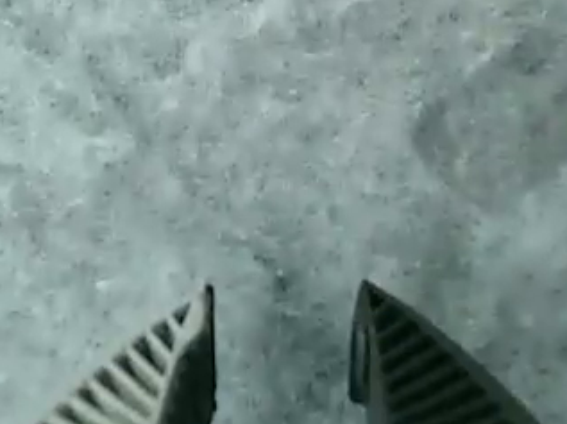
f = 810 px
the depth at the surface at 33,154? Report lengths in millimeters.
161 millimeters.
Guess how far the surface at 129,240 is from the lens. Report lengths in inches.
6.1 inches.
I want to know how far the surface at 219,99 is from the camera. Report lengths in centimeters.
16.0 centimeters.
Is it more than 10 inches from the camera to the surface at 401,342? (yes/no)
No.
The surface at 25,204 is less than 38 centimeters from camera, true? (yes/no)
Yes.
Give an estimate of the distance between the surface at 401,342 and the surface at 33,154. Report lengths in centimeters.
8.4 centimeters.
